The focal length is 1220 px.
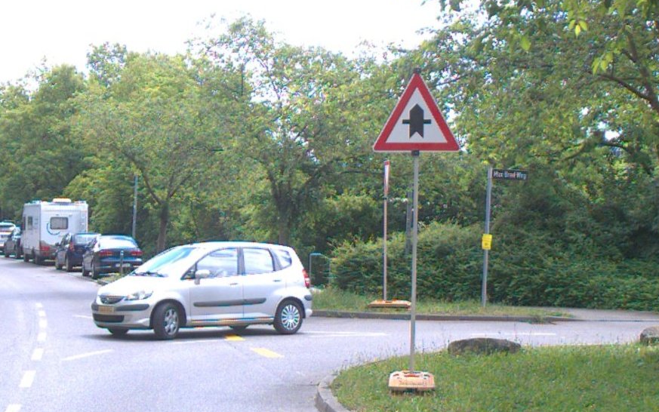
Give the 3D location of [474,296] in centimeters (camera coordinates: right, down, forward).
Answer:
(342, 206, 2933)

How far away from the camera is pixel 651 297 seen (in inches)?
1066

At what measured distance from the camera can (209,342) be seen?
18618 mm

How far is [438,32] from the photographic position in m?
13.5

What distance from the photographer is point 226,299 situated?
1986cm

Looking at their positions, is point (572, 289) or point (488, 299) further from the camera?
point (572, 289)

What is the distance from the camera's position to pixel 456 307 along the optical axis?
25273mm

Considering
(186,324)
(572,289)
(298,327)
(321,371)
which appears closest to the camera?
(321,371)

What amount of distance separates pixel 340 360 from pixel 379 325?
22.9ft

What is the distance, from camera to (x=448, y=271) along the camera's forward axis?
29.6 m

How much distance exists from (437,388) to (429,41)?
399 cm

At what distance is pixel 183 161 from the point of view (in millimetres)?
27680

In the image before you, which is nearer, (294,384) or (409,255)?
(294,384)

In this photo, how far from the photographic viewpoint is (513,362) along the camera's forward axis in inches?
512

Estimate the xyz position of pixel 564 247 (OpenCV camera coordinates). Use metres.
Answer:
(5.47, 0.92, 29.10)

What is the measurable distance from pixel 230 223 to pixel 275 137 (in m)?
18.4

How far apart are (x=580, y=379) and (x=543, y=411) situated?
79.7 inches

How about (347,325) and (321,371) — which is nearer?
(321,371)

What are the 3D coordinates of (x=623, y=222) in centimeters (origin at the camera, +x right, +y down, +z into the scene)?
(701, 39, 2993)

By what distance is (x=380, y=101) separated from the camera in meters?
13.5

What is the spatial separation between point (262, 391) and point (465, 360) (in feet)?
8.24

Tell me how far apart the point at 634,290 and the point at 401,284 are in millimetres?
5730

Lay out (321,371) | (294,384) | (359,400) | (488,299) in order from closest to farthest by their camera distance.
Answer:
(359,400) < (294,384) < (321,371) < (488,299)
